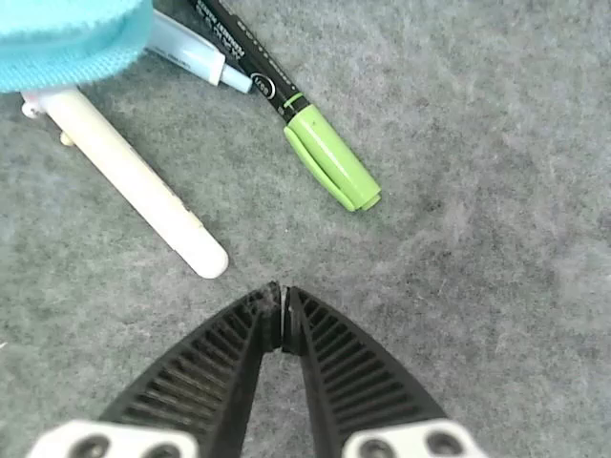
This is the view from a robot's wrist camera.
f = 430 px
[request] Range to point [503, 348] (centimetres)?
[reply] Approx. 15.7 cm
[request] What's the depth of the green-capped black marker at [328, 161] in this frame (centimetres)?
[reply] Approx. 14.6 cm
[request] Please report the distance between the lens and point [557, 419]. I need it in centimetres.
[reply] Approx. 15.6 cm
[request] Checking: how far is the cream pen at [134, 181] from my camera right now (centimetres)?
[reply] Approx. 13.4 cm
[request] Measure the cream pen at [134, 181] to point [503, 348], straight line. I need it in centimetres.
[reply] Approx. 13.9 cm
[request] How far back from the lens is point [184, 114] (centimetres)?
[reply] Approx. 15.2 cm
